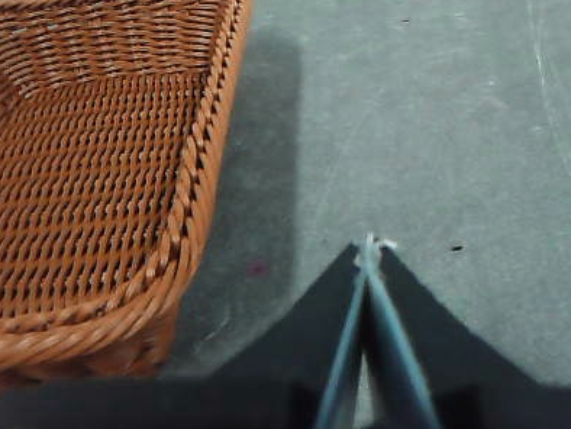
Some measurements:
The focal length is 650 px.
Does the wicker basket at column 64, row 118 lie on the left-hand or right-hand side of the gripper? left
Tell me whether the jaws would still fall short of the wicker basket at column 64, row 118 once pushed 63 centimetres along their axis. Reply YES or NO. NO
